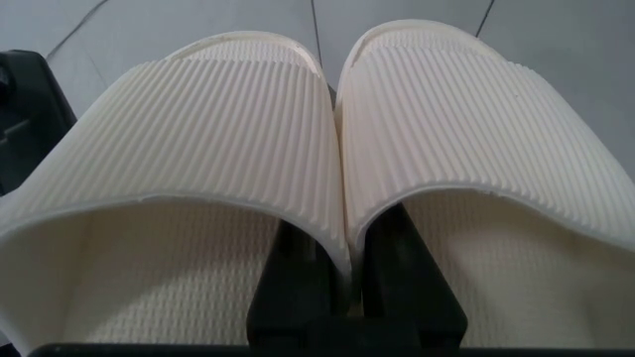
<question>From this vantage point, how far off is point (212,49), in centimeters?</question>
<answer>17.2cm</answer>
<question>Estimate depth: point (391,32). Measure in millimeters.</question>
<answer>181mm</answer>
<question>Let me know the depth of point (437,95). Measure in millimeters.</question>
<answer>112mm</answer>
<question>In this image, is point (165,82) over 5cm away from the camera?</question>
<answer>yes</answer>
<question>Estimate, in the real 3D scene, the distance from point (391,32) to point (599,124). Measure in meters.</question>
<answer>0.295m</answer>
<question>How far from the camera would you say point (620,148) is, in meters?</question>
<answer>0.321m</answer>
